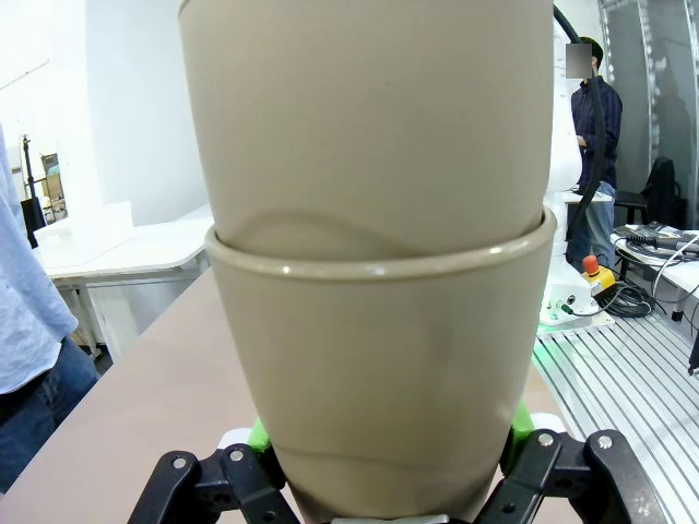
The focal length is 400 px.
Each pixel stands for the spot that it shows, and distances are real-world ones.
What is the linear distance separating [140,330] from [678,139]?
395.0 centimetres

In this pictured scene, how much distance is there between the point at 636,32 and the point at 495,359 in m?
3.754

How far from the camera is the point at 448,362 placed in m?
0.067

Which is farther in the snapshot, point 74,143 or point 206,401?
point 74,143

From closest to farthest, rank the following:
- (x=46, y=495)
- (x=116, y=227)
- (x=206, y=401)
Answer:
(x=46, y=495) < (x=206, y=401) < (x=116, y=227)

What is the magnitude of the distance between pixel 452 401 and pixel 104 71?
2269 millimetres

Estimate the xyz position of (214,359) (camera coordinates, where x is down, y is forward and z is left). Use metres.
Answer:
(0.130, 0.538, 0.195)

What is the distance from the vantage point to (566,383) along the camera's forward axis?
1.971 ft

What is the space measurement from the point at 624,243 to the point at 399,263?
1156 millimetres

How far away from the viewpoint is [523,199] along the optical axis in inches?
2.47

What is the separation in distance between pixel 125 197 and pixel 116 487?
2.003 meters

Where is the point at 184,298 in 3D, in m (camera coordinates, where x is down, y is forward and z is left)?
(0.060, 0.763, 0.340)

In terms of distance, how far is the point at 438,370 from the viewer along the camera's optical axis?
0.222 feet

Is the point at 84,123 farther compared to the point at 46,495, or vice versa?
the point at 84,123

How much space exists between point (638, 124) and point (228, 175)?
12.009 ft

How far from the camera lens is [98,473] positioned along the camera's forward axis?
321 millimetres

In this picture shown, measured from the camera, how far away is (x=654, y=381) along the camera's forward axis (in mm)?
544

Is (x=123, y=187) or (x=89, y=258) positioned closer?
(x=89, y=258)

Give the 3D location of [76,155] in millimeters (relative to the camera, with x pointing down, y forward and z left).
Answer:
(-578, 1624, 1390)

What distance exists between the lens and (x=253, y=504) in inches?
2.99

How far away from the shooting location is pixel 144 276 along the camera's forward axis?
1.169 m

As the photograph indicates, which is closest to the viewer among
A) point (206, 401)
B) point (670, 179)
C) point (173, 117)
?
point (206, 401)

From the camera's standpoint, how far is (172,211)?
2.418 metres
